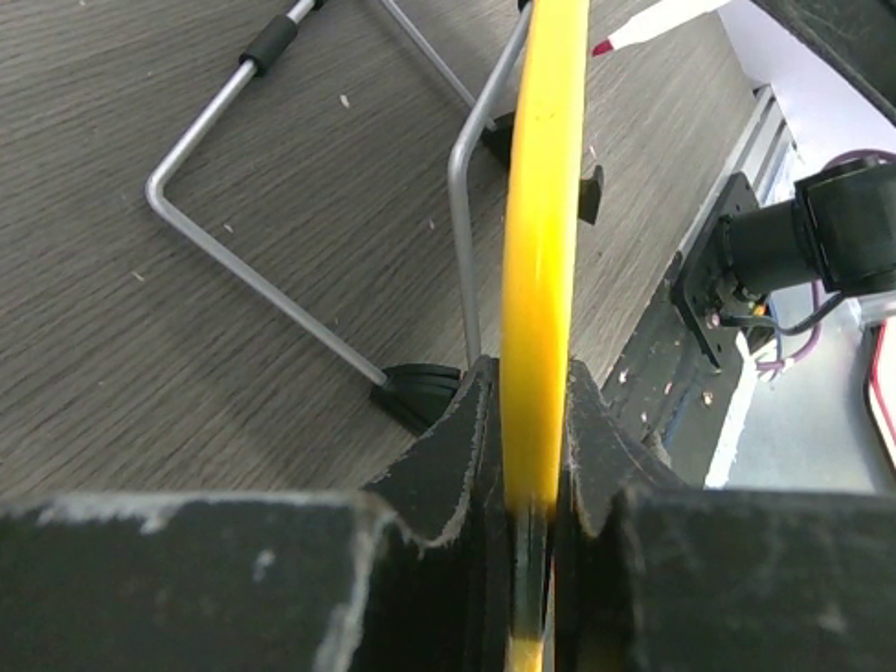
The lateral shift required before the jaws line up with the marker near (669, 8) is 1.7 in right.
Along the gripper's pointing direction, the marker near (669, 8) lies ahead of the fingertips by 4.6 in.
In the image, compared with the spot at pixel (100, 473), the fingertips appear higher.
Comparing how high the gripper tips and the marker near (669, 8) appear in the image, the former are lower.
